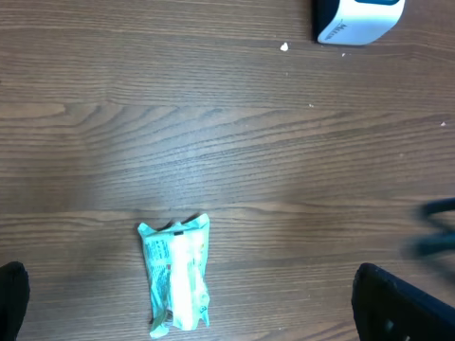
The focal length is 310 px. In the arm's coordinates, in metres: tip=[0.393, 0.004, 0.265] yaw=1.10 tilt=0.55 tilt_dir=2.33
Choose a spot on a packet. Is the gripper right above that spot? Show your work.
Packet: at (175, 245)
Where the gripper would land: (138, 214)
Gap right in the image ≈ 0.039 m
Gap up in the image ≈ -0.032 m
Image right, in the arm's axes = (cos(yaw), sin(yaw)) = (cos(1.10), sin(1.10)) = (0.454, 0.891)
Image up, in the arm's axes = (-sin(yaw), cos(yaw)) = (-0.891, 0.454)
Move = gap right × image right + gap up × image up = 0.039 × (0.454, 0.891) + (-0.032) × (-0.891, 0.454) = (0.046, 0.020) m
Goal = tip + move = (0.393, 0.004) + (0.046, 0.020) = (0.439, 0.024) m
Distance to move = √(0.046² + 0.020²) = 0.050 m
Lined up (within 0.02 m)? 0.050 ≥ 0.02, so no
